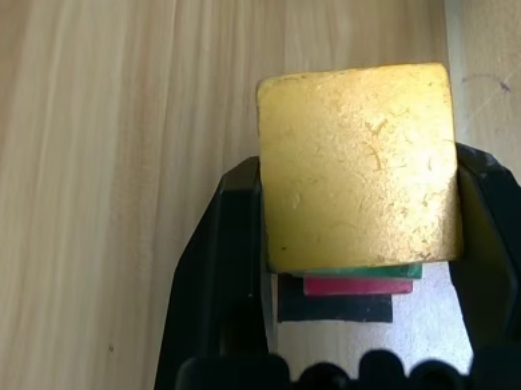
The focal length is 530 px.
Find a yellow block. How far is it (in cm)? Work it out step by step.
Position in the image: (357, 143)
Edge pixels: (261, 177), (456, 159)
Span in pixels = √((456 − 261)² + (177 − 159)²) = 196 px
True span ≈ 4.2 cm
Distance = focal length × true span ÷ span in pixels = 530 × 4.2 ÷ 196 = 11.4 cm
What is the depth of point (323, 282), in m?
0.193
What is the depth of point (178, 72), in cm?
26.2
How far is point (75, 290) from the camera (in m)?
0.232
